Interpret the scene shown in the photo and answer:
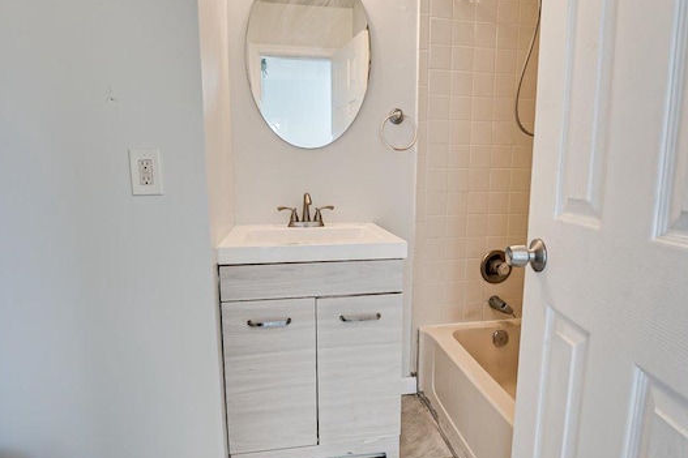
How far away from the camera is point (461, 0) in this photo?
5.46 ft

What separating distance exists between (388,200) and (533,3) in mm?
1135

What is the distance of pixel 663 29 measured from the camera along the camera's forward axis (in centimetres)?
49

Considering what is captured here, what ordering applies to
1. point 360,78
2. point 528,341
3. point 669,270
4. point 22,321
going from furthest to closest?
point 360,78 > point 22,321 > point 528,341 > point 669,270

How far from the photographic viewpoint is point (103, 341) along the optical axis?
109 centimetres

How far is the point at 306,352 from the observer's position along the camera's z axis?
4.24 feet

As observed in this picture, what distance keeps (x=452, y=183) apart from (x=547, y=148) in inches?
41.7

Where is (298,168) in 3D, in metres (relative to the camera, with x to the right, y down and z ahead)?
(-0.21, -0.27, 1.69)

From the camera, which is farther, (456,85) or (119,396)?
(456,85)

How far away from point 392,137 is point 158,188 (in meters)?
1.06

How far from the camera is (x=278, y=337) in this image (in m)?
1.27

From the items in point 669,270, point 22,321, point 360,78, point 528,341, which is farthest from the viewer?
point 360,78

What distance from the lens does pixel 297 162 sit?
1686mm

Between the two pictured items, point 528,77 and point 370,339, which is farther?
point 528,77

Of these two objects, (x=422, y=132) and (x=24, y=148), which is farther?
(x=422, y=132)

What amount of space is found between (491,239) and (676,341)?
1.42m

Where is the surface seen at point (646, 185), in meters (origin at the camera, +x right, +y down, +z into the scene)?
(0.42, -0.06, 0.52)

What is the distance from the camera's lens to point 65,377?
109cm

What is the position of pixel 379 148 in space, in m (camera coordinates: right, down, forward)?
(0.16, -0.38, 1.73)

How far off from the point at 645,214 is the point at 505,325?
1.51m

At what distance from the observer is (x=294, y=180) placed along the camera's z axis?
1.70 m

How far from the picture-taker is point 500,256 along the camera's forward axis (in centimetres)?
170

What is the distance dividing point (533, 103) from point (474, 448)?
5.01 feet
